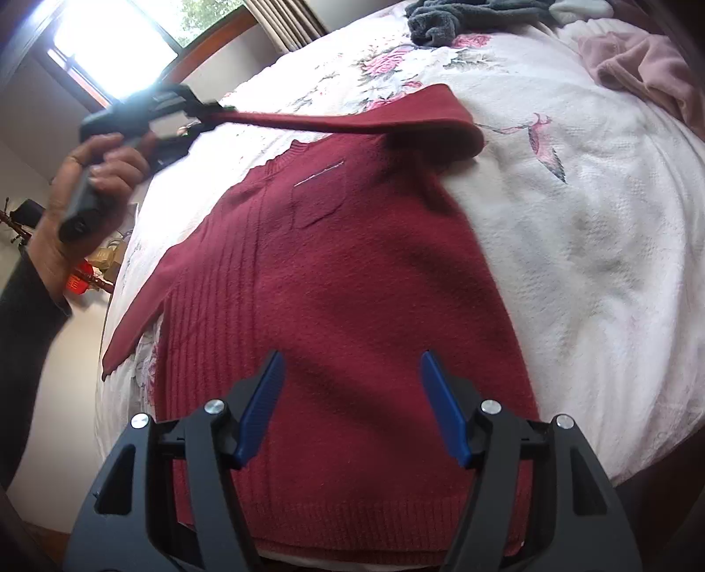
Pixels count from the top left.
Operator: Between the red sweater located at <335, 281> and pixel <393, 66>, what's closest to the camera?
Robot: The red sweater located at <335, 281>.
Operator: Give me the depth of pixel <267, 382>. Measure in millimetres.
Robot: 95 mm.
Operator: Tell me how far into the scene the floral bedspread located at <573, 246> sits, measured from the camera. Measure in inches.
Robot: 6.8 in.
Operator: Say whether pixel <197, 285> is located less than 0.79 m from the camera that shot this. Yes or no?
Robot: Yes.
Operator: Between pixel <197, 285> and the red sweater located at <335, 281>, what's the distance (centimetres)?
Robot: 25.7 cm.
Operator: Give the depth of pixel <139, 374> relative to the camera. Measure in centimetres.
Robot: 37.0 cm.
